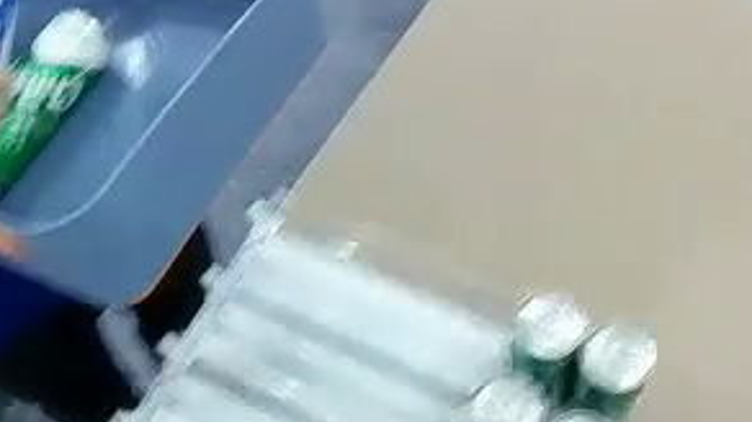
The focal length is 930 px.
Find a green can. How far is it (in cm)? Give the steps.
Pixel: (549, 333)
Opposite edges: (513, 334), (576, 354)
Apparent size = sqrt((576 - 513)^2 + (354 - 334)^2) = 66 px
Actual size ≈ 4.6 cm
Distance = focal length * actual size / apparent size = 930 * 4.6 / 66 = 64.8 cm
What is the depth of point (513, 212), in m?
0.834
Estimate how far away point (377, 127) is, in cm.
88.4
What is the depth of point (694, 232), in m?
0.811
